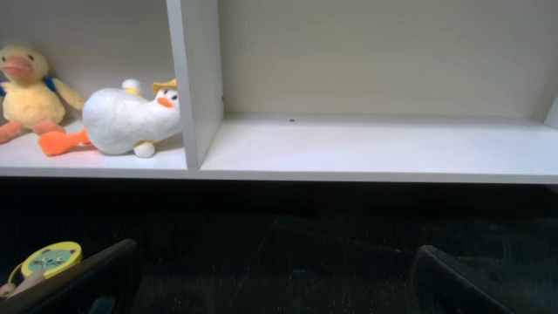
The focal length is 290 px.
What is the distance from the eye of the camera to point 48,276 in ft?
0.870

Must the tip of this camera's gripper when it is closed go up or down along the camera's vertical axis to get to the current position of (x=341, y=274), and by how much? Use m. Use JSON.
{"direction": "down", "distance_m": 0.091}

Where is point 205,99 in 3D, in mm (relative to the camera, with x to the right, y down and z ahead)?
(-92, -75, 355)

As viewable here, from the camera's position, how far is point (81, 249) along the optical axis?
30.9 centimetres

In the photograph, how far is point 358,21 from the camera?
0.423m

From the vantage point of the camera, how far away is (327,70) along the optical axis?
17.95 inches

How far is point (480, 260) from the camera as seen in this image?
1.014 feet

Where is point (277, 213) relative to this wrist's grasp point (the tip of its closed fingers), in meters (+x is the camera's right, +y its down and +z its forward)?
(-0.002, 0.041, 0.279)

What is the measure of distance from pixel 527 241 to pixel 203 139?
0.399 m

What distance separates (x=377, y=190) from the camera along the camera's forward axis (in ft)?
1.343

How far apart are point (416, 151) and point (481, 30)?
0.232 m

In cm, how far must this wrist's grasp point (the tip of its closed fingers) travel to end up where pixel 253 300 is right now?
20.6

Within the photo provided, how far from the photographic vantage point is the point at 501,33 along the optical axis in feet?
1.398

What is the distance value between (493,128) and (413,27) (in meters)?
0.199

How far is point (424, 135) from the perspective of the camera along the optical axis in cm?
41.1

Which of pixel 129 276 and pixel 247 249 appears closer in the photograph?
pixel 129 276

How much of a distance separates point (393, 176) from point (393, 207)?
85mm

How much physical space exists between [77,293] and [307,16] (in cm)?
44.0

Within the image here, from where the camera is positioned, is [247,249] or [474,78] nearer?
[247,249]

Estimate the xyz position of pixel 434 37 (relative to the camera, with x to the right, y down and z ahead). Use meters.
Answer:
(0.237, -0.187, 0.431)

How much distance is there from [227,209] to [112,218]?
142mm

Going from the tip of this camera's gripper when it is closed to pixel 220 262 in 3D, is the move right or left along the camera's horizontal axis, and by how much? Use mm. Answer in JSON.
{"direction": "left", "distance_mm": 65}

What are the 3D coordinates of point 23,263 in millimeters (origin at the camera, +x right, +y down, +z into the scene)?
(-250, 102, 277)

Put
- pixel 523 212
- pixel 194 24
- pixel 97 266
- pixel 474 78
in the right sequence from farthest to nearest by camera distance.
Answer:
1. pixel 474 78
2. pixel 523 212
3. pixel 194 24
4. pixel 97 266

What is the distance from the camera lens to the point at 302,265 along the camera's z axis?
0.307 m

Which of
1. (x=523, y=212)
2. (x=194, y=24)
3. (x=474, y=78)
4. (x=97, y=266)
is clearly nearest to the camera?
(x=97, y=266)

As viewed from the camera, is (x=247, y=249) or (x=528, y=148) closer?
(x=247, y=249)
